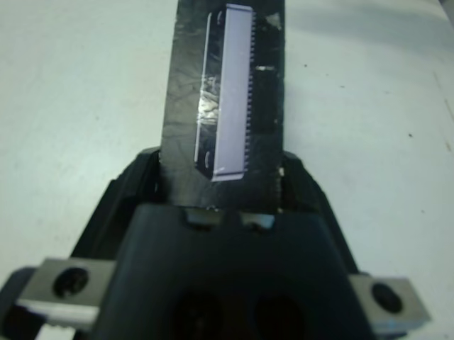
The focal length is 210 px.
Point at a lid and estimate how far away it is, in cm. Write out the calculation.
Location: (223, 99)
Endpoints: (166, 102), (283, 107)
Apparent size = √((283 − 166)² + (107 − 102)²) = 117 px
Real size ≈ 5.8 cm
Depth = focal length × real size ÷ apparent size = 210 × 5.8 ÷ 117 = 10.4 cm
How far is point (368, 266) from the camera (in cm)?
12.2
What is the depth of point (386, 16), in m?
0.174
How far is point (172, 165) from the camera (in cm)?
9.7
